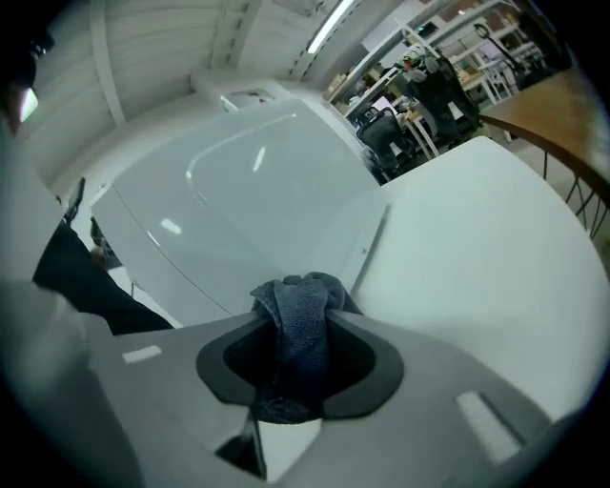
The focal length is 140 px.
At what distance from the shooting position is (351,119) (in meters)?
1.984

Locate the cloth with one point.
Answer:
(299, 320)

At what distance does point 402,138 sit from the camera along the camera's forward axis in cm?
121.7

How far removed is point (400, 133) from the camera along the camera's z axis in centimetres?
120.4

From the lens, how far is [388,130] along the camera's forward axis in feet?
3.865

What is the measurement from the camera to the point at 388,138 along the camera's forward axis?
4.076 ft

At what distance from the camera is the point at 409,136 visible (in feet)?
4.265

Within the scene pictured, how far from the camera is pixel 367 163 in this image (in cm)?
186.5

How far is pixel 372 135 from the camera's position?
49.87 inches
